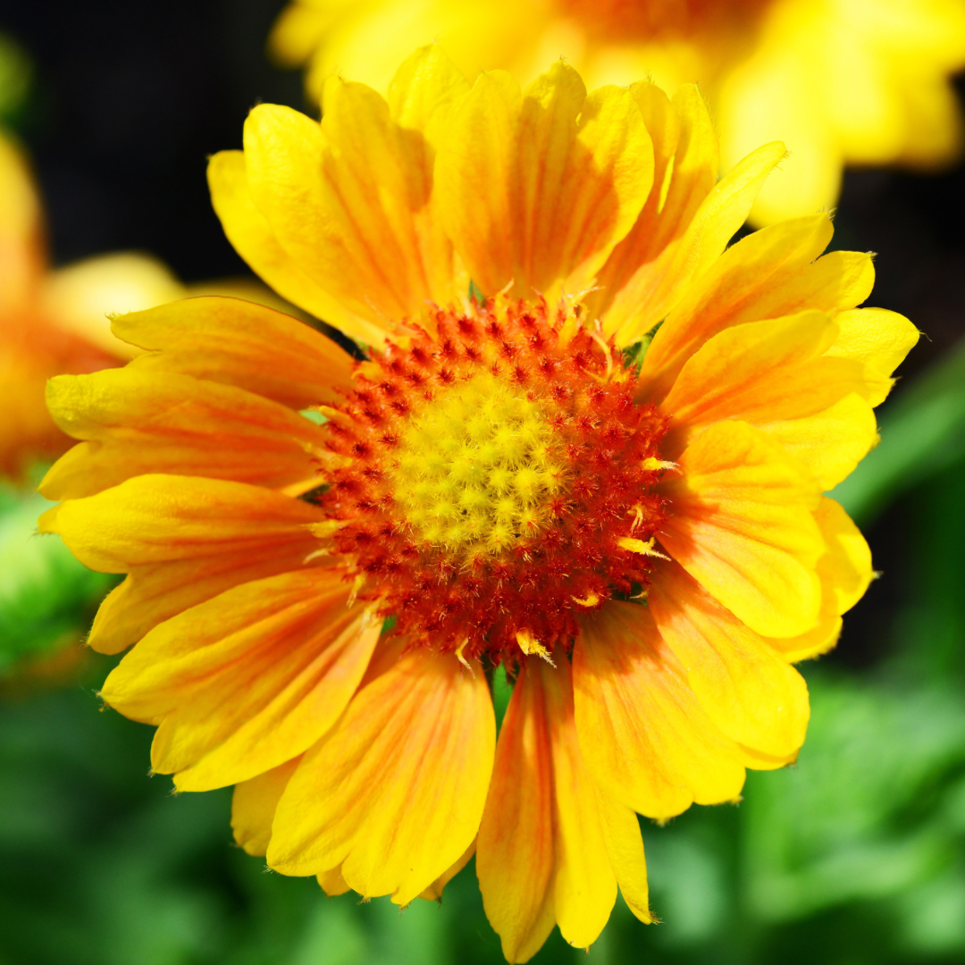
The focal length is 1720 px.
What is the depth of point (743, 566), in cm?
12.9
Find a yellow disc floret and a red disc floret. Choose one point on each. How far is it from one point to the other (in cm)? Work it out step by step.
Yellow disc floret: pixel (477, 467), depth ≈ 13.6 cm
Red disc floret: pixel (569, 513), depth ≈ 13.6 cm
Difference across the image ≈ 0.8 cm
Depth difference = 13.6 - 13.6 = 0.0 cm
Straight-line distance = √(difference across the image² + depth difference²) = √(0.8² + 0.0²) = 0.8 cm
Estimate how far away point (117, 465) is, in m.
0.135
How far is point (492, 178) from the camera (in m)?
0.136
